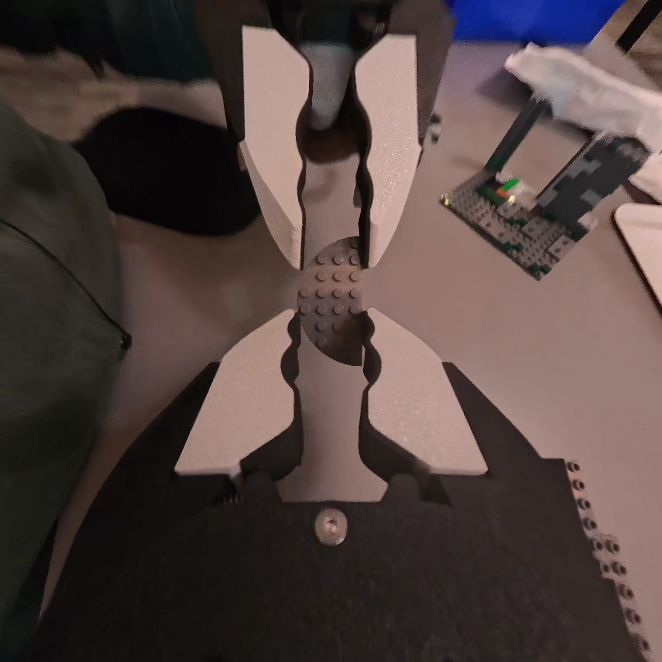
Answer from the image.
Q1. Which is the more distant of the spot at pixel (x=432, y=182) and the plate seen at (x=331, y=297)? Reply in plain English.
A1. Of the spot at pixel (x=432, y=182) and the plate seen at (x=331, y=297), the more distant from the viewpoint is the spot at pixel (x=432, y=182).

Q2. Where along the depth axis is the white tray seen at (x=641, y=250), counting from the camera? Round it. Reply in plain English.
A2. The camera is separated from the white tray seen at (x=641, y=250) by 29 cm.

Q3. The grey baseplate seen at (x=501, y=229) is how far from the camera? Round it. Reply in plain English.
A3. Judging by eye, the grey baseplate seen at (x=501, y=229) is 28 cm from the camera.

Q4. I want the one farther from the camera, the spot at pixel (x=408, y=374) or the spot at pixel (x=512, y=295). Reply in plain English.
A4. As for the spot at pixel (x=408, y=374) and the spot at pixel (x=512, y=295), the farther away is the spot at pixel (x=512, y=295).

